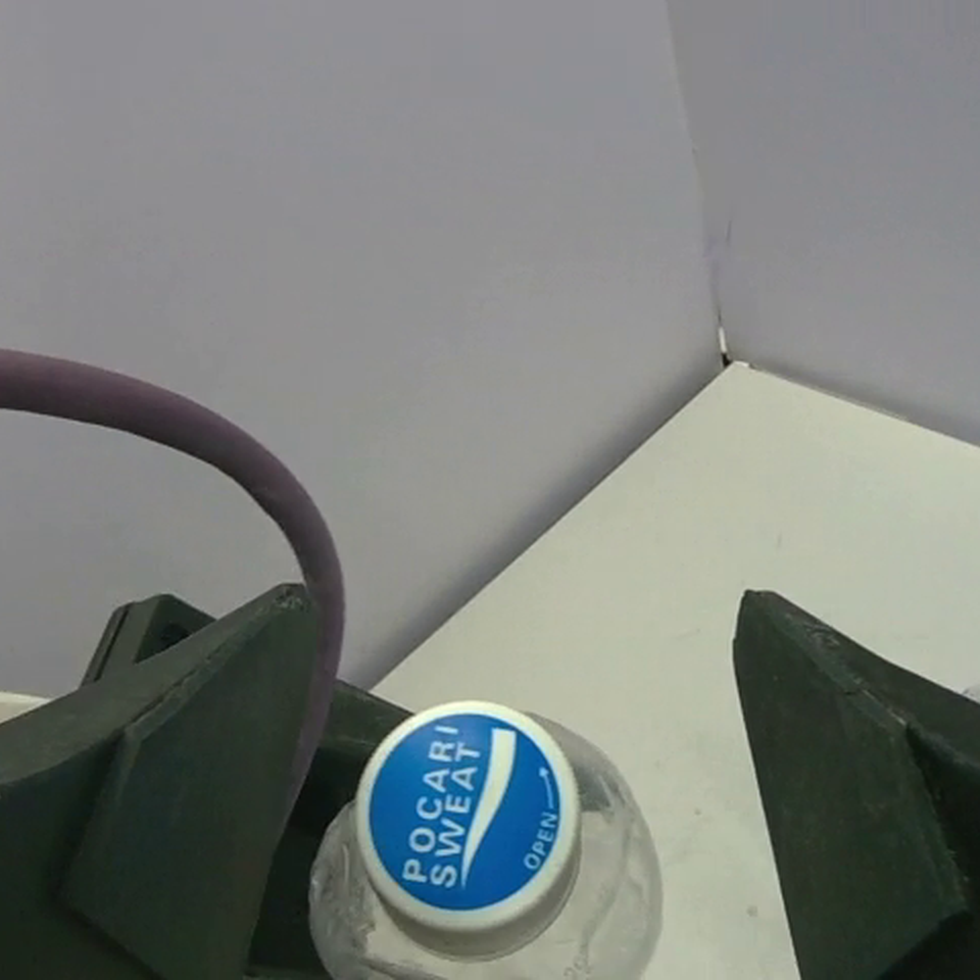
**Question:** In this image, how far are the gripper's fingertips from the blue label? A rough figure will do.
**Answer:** Around 0.04 m, I'd say.

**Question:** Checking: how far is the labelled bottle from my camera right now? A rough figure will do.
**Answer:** Roughly 0.11 m.

